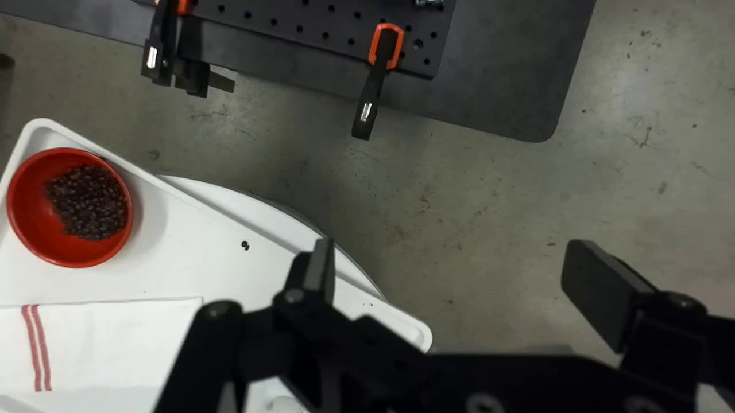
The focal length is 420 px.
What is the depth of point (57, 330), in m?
0.634
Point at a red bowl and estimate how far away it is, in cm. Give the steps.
Location: (70, 251)
Opposite edges: (69, 148), (69, 267)
Size in the image = 267 - 148 = 119 px
Physical size ~ 16.3 cm
Depth = focal length * physical size / size in the image = 420 * 16.3 / 119 = 57.5 cm
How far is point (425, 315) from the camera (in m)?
1.440
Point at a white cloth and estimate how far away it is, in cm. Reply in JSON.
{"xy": [77, 345], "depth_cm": 63.9}
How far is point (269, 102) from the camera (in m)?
1.316
